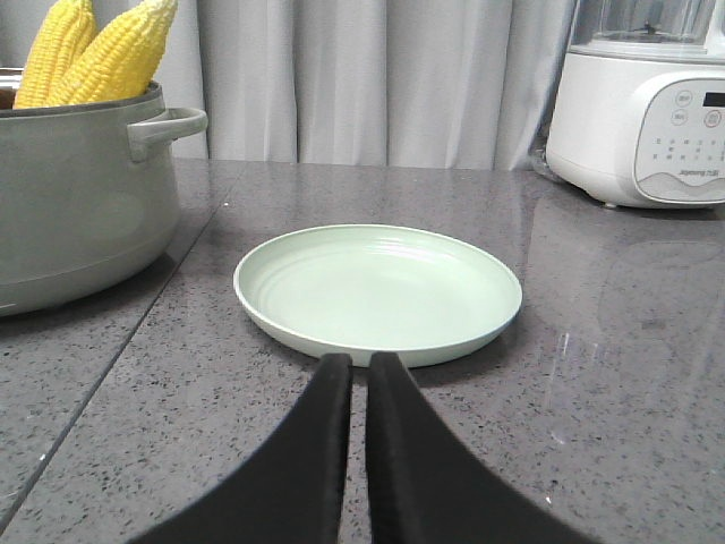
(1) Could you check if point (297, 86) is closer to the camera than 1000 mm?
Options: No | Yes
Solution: Yes
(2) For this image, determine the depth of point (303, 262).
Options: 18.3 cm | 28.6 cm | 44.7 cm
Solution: 44.7 cm
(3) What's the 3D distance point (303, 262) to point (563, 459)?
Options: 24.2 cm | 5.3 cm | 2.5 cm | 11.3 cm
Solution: 24.2 cm
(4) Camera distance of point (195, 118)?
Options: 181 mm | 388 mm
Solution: 388 mm
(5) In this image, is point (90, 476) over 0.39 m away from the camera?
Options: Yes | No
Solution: No
